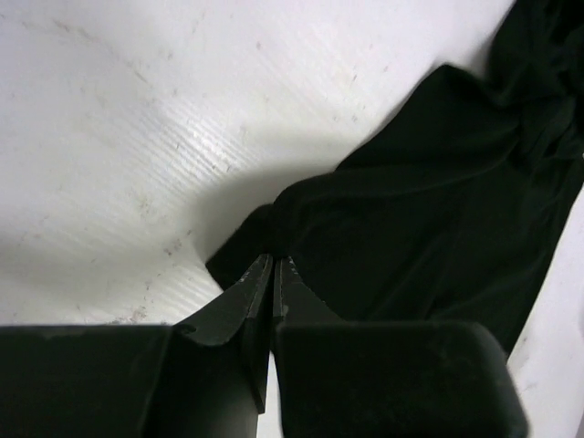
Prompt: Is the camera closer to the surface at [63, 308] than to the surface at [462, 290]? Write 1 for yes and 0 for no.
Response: 1

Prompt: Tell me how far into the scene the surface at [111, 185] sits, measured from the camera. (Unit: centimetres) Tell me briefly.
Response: About 14.8 cm from the camera.

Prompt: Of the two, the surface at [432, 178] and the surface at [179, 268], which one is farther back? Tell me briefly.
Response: The surface at [432, 178], by depth.

